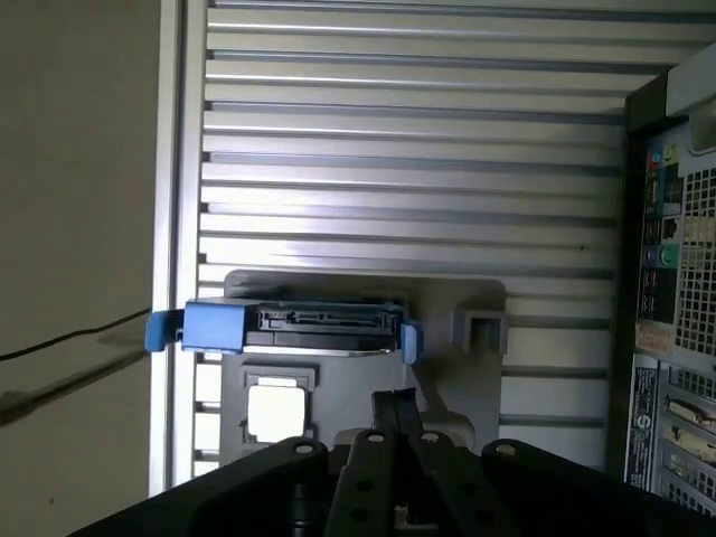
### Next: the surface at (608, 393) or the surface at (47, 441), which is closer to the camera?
the surface at (608, 393)

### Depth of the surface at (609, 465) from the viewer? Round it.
34 centimeters

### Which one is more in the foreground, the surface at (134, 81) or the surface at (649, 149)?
the surface at (649, 149)

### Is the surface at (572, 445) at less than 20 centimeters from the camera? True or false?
false

